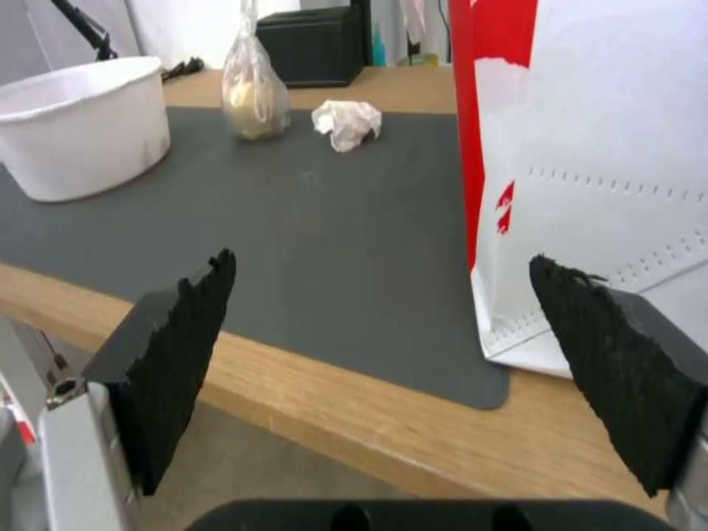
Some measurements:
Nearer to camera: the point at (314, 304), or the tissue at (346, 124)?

The point at (314, 304)

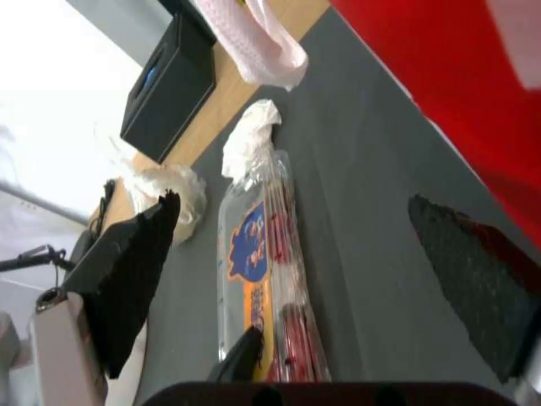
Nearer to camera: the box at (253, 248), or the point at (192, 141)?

The box at (253, 248)

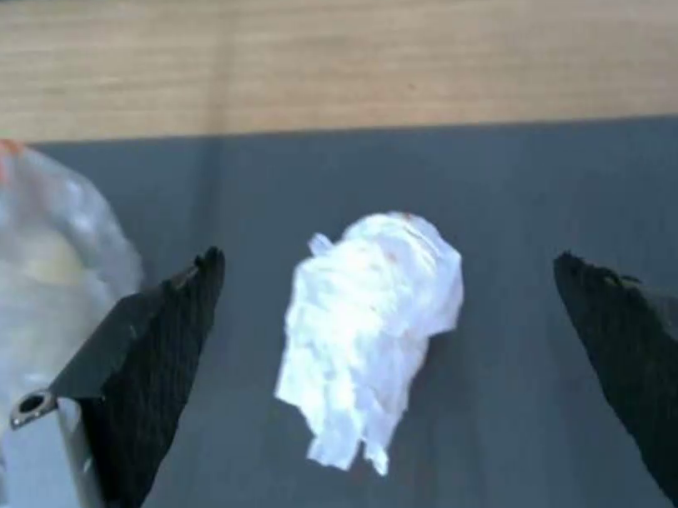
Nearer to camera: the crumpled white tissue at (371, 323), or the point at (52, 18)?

The crumpled white tissue at (371, 323)

